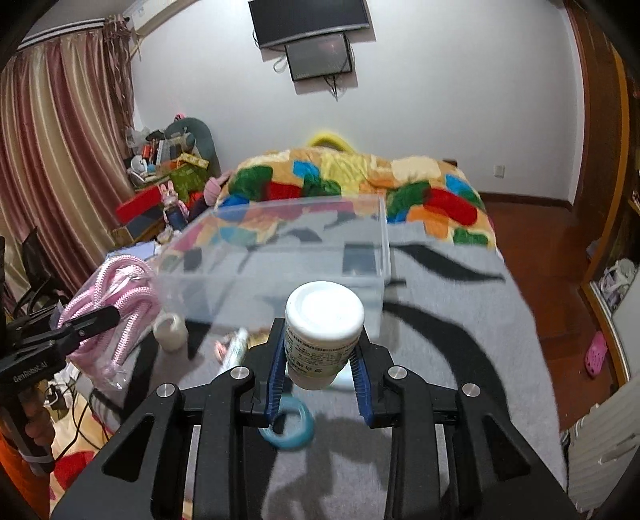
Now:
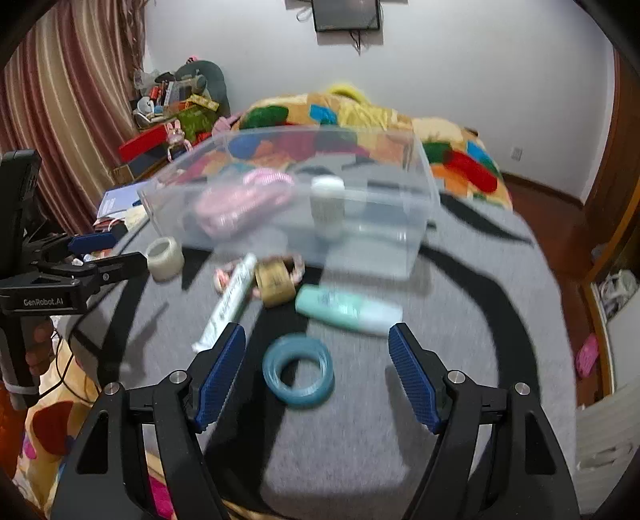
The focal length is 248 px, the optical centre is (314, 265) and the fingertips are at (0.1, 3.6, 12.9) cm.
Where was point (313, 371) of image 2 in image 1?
[298, 421]
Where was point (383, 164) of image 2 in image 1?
[363, 219]
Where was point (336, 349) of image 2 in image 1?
[316, 403]
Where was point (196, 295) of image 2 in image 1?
[201, 363]
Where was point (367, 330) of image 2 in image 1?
[340, 386]
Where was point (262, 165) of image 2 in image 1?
[252, 227]
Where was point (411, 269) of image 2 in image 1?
[379, 329]
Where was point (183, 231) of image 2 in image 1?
[185, 308]
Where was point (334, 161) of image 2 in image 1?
[318, 220]
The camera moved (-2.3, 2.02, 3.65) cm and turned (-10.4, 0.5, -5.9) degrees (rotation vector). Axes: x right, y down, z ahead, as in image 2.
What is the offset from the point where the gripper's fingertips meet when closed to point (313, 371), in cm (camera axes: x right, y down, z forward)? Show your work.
Match in image 1: (298, 421)
Lens distortion: too large to triangulate
Depth ≈ 13.9 cm
Right of the camera ≈ 0.0 cm
Down from the camera ≈ 6.3 cm
Offset = (right, down, depth) - fingertips = (0.0, 6.3, 13.9) - (0.1, 3.6, 12.9) = (-0.1, 2.7, 1.0) cm
Would the fingertips close on that exact spot? no
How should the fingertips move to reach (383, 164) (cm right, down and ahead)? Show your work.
Match in image 1: (363, 219)
Lens distortion: too large to triangulate
Depth ≈ 26.9 cm
Right of the camera ≈ 8.3 cm
Down from the camera ≈ -12.1 cm
Offset = (right, down, depth) - fingertips = (8.3, -12.1, 26.9) - (0.1, 3.6, 12.9) = (8.2, -15.7, 14.0) cm
Would the fingertips close on that exact spot? no
